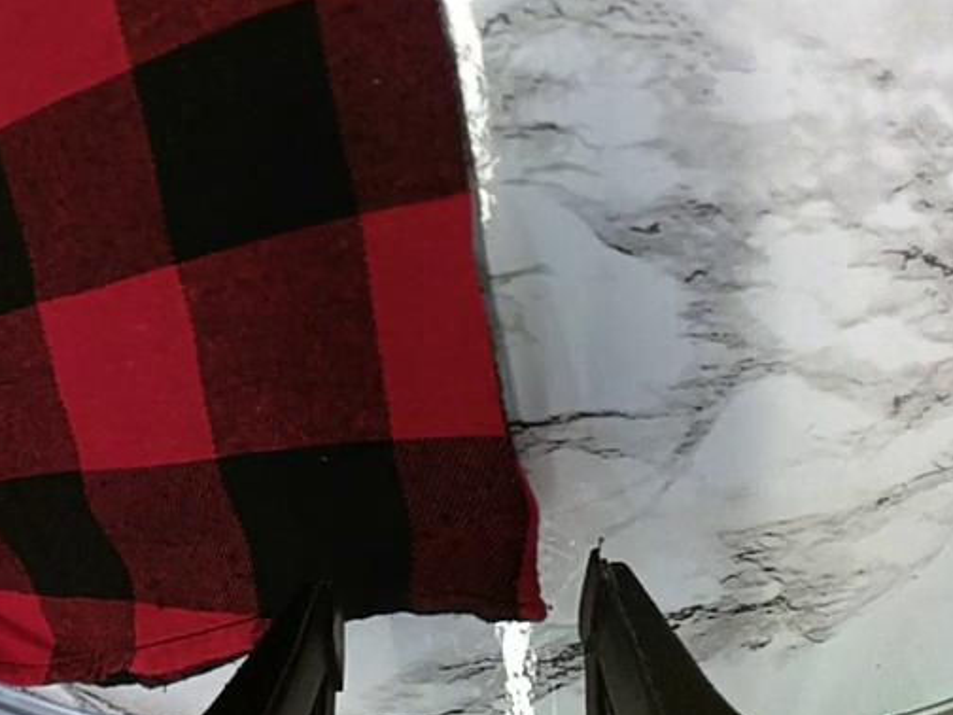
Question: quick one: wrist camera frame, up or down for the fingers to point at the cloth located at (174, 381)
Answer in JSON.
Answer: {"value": "up"}

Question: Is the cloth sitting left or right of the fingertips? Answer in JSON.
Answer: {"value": "left"}

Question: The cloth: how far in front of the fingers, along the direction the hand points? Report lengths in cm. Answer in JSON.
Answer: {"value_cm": 4.1}

